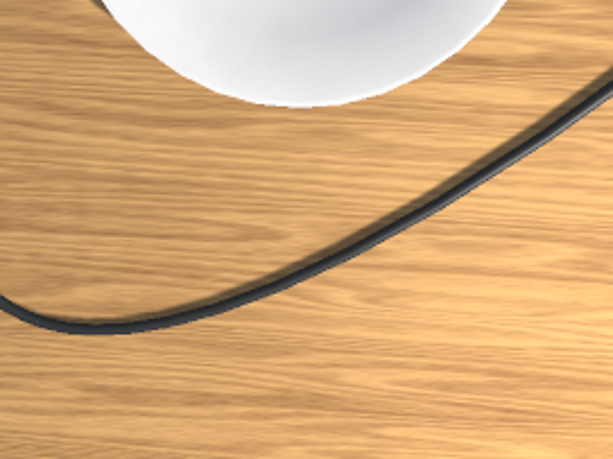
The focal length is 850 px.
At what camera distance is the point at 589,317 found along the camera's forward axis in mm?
417

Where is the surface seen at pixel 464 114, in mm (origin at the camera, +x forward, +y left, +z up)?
(390, -70, 51)

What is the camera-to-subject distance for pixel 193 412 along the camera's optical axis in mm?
435

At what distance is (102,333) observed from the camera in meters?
0.416

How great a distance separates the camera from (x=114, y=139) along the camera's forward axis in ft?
1.293

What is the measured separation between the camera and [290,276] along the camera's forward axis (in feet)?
1.337

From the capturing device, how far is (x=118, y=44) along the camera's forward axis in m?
0.382

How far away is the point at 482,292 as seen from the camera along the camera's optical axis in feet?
1.359

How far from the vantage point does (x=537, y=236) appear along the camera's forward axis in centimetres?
40.6

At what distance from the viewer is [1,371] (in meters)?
0.429
